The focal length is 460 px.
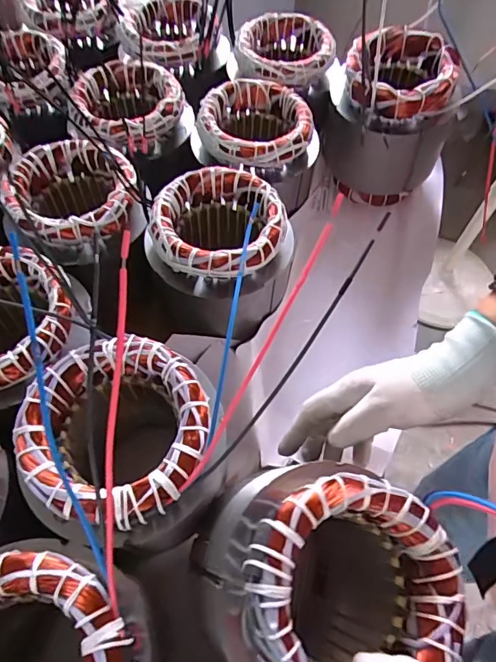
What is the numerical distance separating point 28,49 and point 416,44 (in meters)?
0.495

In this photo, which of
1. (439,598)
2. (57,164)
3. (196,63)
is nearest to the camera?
(439,598)

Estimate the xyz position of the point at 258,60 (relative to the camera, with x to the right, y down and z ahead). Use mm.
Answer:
(13, -337, 570)

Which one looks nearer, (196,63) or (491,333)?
(491,333)

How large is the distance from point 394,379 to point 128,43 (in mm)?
552

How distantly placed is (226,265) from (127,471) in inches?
10.83

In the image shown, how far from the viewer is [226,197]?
19.35 inches

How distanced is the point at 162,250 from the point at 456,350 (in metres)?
0.268

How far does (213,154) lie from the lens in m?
0.512

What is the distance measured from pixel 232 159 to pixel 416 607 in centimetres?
44.2

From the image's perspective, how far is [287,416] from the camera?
479 mm

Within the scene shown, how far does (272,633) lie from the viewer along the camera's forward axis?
0.242m

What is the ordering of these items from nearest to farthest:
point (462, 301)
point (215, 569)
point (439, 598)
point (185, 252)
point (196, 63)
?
point (439, 598) < point (215, 569) < point (185, 252) < point (196, 63) < point (462, 301)

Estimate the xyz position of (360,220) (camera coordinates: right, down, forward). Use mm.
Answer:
(162, -158, 655)

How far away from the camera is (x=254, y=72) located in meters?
0.577

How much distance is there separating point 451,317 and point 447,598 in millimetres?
1430

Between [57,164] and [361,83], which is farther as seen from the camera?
[361,83]

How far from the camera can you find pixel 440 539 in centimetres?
28.5

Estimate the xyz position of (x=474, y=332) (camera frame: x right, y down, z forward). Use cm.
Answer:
(16.2, 0.1, 32.5)

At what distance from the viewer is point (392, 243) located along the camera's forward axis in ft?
2.209

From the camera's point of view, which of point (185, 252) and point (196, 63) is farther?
point (196, 63)

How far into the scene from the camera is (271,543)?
0.260 meters

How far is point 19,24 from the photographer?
0.616 meters
